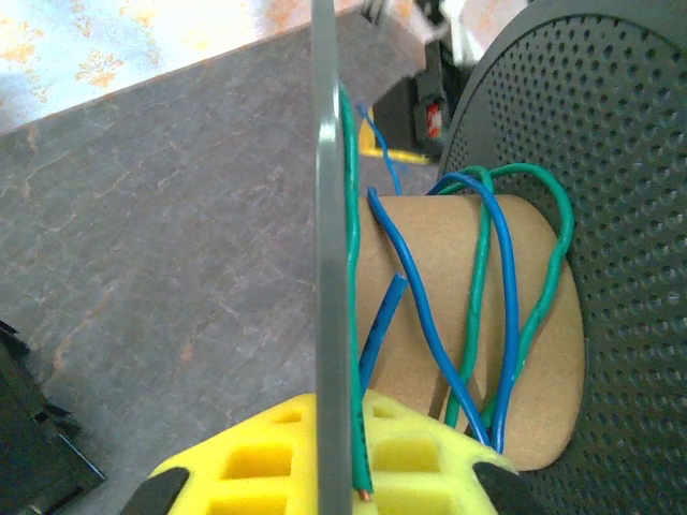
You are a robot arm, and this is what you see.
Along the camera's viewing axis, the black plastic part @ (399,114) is 12.3 inches out.
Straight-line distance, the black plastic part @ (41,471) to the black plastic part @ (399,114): 16.1 inches.
